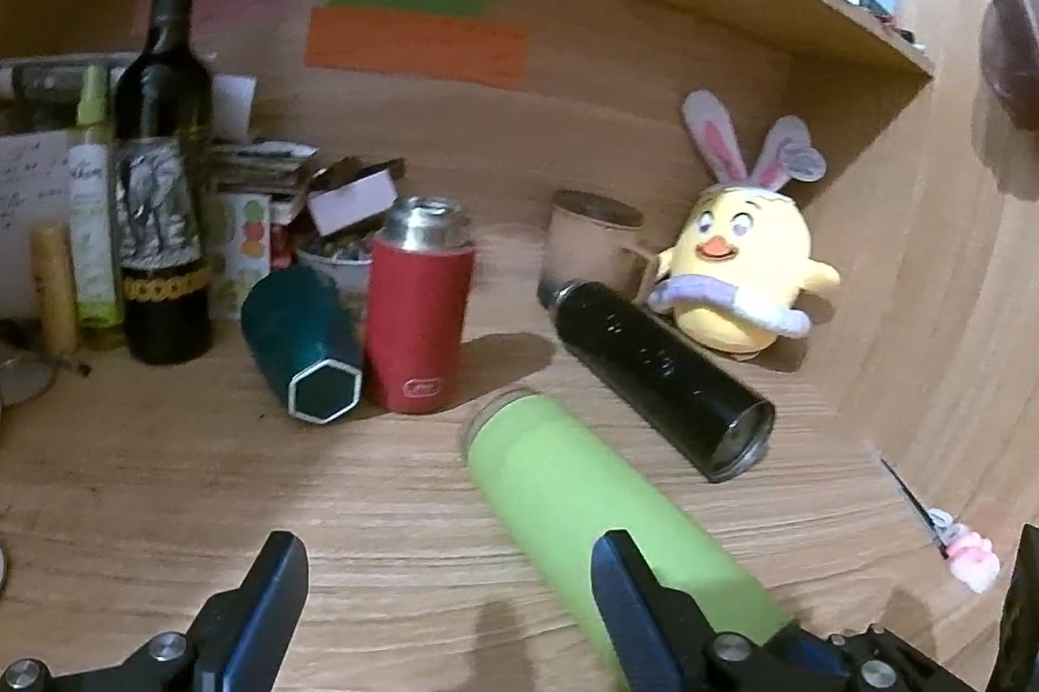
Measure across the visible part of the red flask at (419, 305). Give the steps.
Physical span ≈ 5.7 cm
Edge pixels: (367, 301), (465, 310)
Span in pixels = √((465 - 367)² + (310 - 301)²) = 98 px
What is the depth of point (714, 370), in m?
0.320
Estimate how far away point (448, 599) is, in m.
0.222
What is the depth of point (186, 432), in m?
0.291
